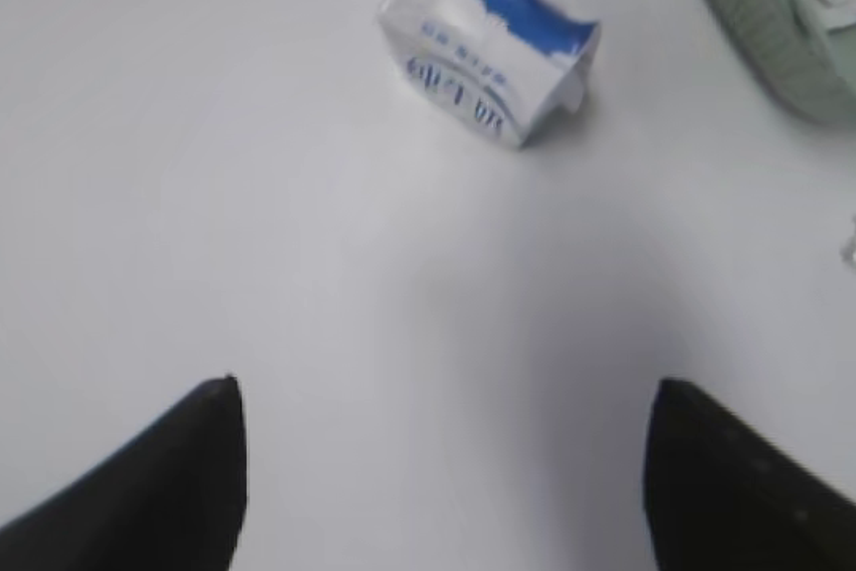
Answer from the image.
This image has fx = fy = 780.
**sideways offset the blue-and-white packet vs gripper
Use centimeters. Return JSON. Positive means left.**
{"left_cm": -1.5}

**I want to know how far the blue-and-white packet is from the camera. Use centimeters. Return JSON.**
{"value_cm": 24.7}

